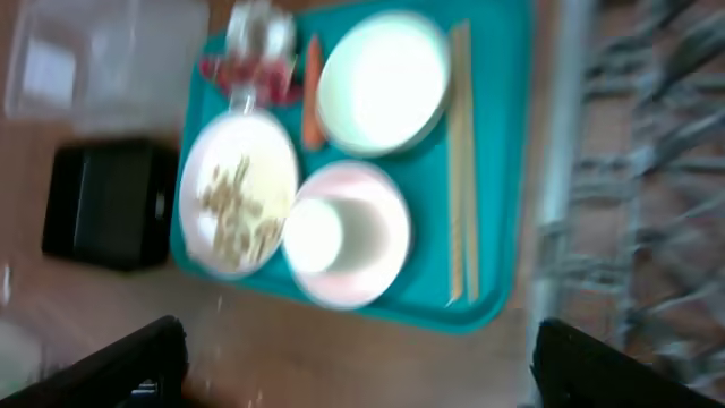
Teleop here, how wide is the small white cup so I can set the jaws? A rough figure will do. approximately 8 cm
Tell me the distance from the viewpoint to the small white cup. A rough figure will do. approximately 27 cm
